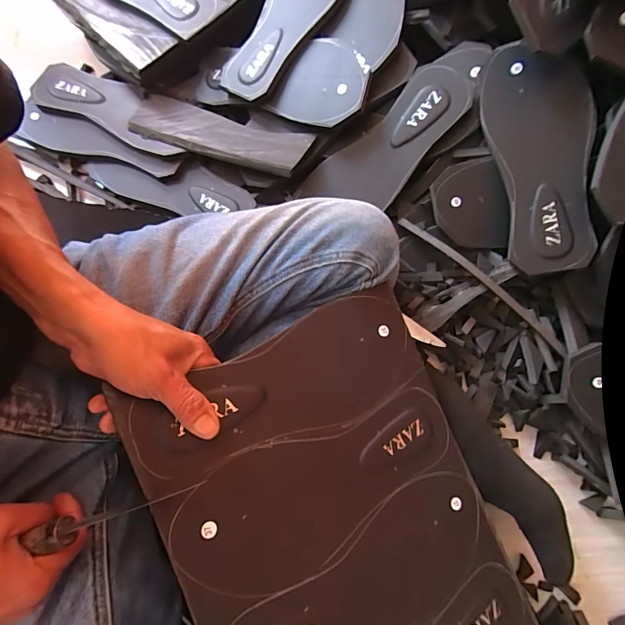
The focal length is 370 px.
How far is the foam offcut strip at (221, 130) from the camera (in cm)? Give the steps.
Edge pixels: (133, 113), (302, 157)
True span ≈ 22.9 cm
Span in the image = √((302 − 133)² + (157 − 113)²) = 175 px
Depth = focal length × true span / span in the image = 370 × 22.9 / 175 = 48.4 cm
